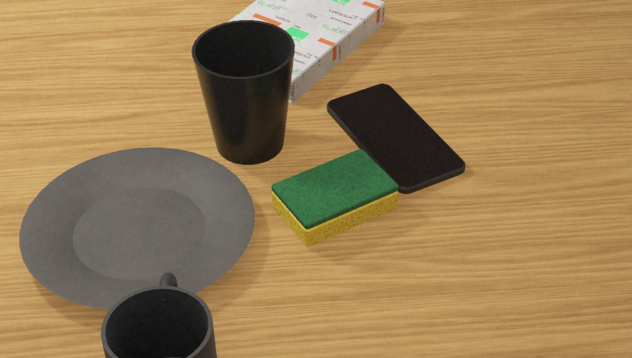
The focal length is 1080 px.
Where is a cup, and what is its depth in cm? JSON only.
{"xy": [249, 100], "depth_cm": 93.8}
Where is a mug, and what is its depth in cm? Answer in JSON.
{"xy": [159, 324], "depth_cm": 80.1}
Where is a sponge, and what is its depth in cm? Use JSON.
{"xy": [335, 197], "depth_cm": 92.5}
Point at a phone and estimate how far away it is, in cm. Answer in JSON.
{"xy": [396, 137], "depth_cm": 101.4}
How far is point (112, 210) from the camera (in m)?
0.95
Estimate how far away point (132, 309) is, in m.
0.78
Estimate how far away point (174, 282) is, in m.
0.81
